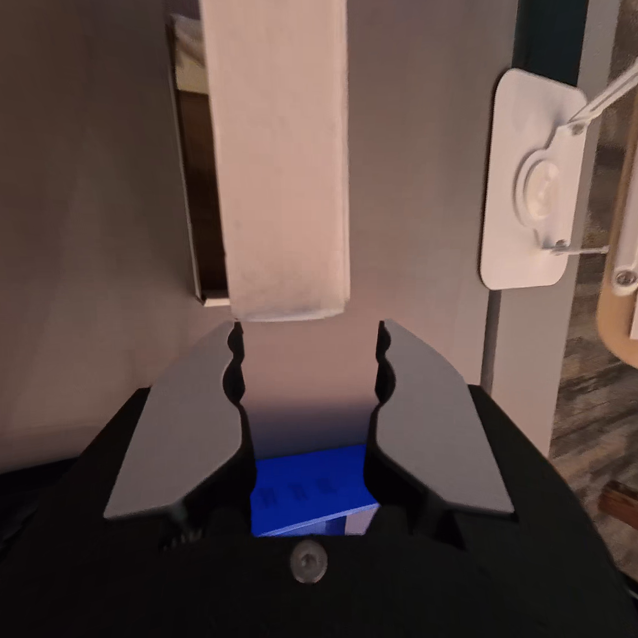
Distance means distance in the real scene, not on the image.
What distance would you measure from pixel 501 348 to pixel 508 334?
2.1 centimetres

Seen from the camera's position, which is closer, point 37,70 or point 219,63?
point 219,63

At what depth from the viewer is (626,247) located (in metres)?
0.25

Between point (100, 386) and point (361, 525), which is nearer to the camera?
point (100, 386)

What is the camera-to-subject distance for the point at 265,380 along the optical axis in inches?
11.18

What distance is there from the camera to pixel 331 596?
0.04 meters

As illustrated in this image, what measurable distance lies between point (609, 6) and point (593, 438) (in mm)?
2507

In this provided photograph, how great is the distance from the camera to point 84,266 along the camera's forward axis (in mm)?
217

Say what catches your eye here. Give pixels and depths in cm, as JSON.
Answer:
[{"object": "blue bin", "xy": [303, 489], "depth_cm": 24.2}, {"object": "white mount", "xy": [524, 183], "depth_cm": 38.0}, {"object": "mailer box", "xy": [279, 147], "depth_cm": 12.2}]

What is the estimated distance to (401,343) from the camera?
0.11 metres

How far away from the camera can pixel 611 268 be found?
26.6 cm

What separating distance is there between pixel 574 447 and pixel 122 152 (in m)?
2.65

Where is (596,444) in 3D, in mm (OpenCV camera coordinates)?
(1856, 852, 2097)

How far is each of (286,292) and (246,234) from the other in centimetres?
2.7

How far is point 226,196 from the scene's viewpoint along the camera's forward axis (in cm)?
12.1

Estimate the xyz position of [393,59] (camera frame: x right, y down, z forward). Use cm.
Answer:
(6.5, -22.6, 29.7)

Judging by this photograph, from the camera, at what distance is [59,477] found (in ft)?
0.69

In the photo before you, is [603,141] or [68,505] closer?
[68,505]
